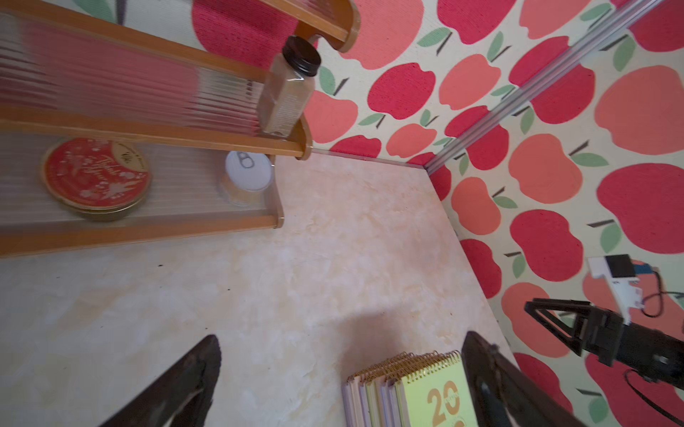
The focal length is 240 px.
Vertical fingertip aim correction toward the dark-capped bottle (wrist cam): Up
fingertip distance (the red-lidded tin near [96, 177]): 35.8 centimetres
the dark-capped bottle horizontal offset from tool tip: 5.3 centimetres to the left
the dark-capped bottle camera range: 26.6 centimetres
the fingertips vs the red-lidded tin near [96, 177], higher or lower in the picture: Lower
